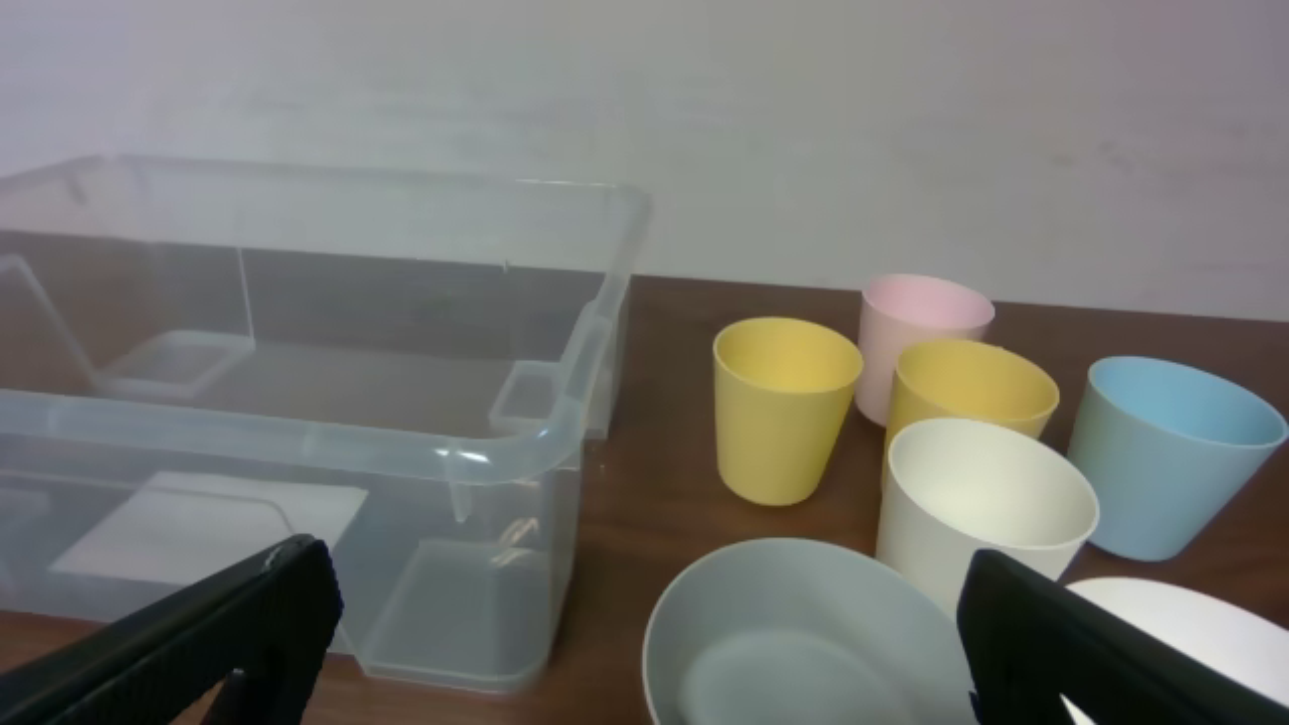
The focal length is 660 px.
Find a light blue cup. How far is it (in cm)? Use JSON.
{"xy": [1197, 460], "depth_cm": 28.0}
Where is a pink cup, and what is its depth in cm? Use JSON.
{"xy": [933, 299], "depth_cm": 42.0}
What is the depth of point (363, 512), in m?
0.202
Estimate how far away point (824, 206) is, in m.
0.569
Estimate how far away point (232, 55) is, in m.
0.555
